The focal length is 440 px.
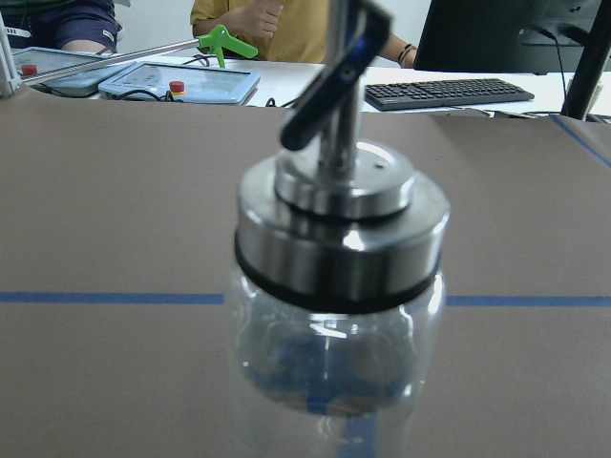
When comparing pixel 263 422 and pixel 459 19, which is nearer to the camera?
pixel 263 422

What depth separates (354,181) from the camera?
3.73 inches

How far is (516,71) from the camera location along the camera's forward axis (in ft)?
2.571

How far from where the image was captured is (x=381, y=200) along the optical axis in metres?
0.093

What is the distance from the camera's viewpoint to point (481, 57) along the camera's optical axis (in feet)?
2.448

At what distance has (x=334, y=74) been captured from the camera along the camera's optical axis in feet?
0.287

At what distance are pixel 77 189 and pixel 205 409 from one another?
27.6 cm

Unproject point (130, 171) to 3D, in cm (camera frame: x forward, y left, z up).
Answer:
(45.4, 18.1, 5.8)

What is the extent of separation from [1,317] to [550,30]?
0.864 metres

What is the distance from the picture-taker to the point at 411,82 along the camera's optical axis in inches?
44.64

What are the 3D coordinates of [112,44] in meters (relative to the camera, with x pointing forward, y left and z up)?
(1.400, 0.618, 0.582)

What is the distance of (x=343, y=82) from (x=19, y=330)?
0.278 meters

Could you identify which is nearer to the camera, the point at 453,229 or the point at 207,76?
the point at 453,229

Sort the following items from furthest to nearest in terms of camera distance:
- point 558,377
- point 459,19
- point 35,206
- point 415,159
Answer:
point 459,19, point 415,159, point 35,206, point 558,377

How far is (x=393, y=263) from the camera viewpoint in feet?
0.301

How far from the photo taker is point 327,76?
0.088 metres

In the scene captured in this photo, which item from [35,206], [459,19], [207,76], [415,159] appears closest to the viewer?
[35,206]

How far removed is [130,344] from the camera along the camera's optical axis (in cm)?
27.0

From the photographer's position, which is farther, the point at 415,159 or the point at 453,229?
the point at 415,159

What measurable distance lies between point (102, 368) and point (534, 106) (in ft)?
3.581

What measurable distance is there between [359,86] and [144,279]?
0.272 meters

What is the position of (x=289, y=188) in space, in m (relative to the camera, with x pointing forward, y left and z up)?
(0.097, 0.004, 0.009)

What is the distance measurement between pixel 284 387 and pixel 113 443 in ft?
0.480
